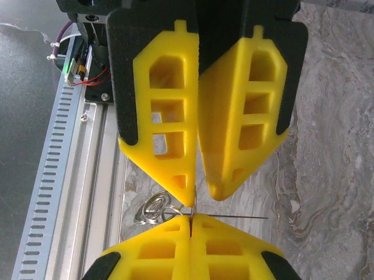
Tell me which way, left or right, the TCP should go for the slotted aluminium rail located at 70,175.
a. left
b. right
a
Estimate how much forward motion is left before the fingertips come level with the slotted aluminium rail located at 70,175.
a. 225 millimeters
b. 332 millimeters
a
